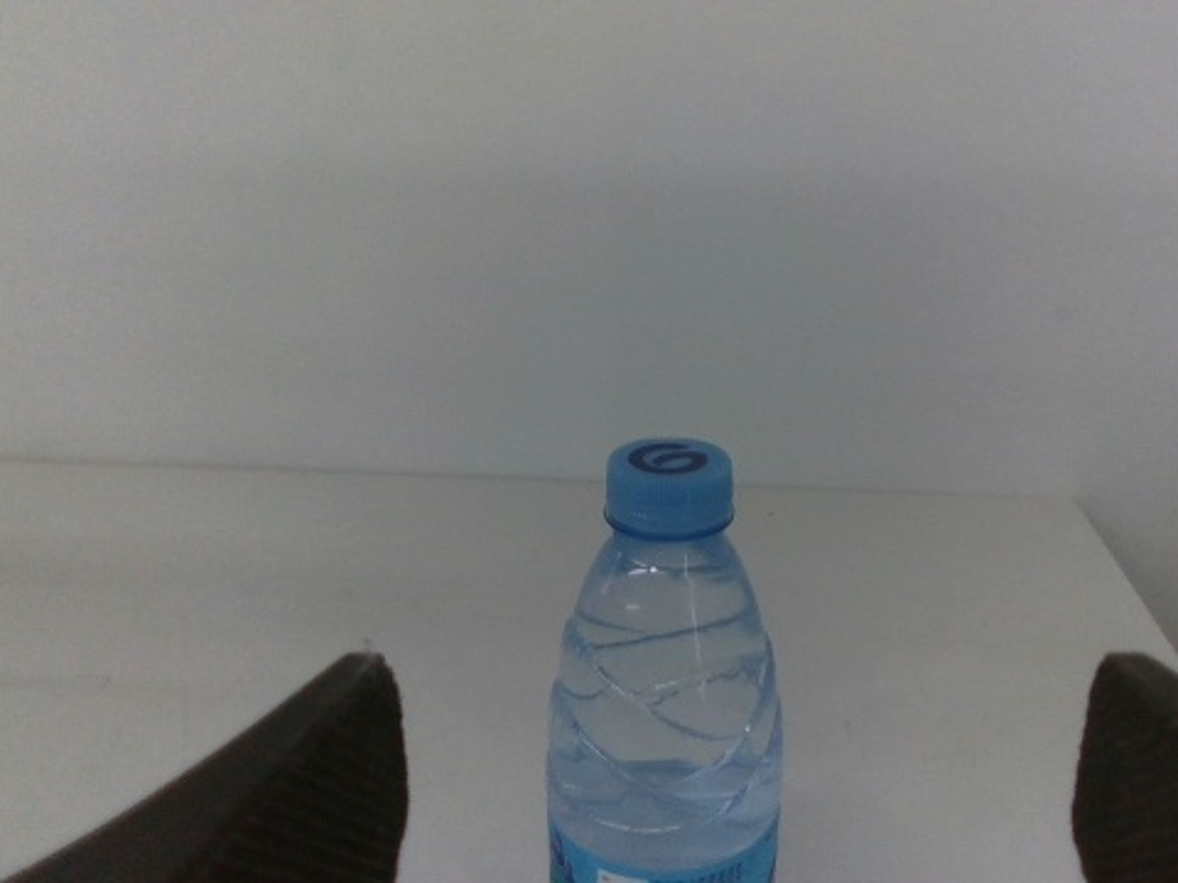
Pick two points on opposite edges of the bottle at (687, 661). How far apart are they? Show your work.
Physical span: about 5.3 cm
Opposite edges: (563, 661), (771, 661)
Apparent span = 771 - 563 = 208 px
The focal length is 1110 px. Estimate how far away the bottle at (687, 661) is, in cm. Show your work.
Distance from the camera = focal length * physical span / apparent span = 1110 * 5.3 / 208 = 28.3 cm
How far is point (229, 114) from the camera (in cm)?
59.2
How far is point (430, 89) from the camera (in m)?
0.584
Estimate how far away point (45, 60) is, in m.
0.586
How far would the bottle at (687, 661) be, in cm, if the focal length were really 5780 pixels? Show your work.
Distance from the camera = focal length * physical span / apparent span = 5780 * 5.3 / 208 = 147.3 cm
